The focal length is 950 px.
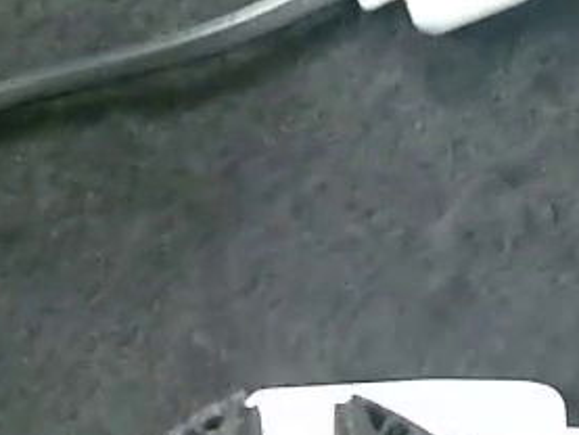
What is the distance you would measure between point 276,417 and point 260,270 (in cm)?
3.6

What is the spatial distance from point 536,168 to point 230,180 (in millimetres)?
52

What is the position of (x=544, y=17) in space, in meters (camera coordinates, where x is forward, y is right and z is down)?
(0.166, 0.044, -0.035)

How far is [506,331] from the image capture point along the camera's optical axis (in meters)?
0.157

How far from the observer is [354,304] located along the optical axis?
6.24 inches

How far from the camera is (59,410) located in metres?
0.156

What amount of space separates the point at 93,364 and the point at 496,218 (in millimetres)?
72

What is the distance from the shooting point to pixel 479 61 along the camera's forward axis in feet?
0.541

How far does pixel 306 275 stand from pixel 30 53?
0.193 feet

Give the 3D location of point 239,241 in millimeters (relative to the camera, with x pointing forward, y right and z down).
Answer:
(160, -8, 4)

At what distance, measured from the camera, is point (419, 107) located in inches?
6.44

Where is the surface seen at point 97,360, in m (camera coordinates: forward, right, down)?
(0.158, -0.032, 0.024)

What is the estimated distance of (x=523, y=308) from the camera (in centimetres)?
15.8

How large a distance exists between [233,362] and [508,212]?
53mm

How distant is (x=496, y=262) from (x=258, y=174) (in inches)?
1.70

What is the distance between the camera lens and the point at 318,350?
0.157 meters

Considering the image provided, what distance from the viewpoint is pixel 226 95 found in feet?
0.539

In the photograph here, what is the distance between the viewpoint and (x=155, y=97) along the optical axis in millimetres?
164
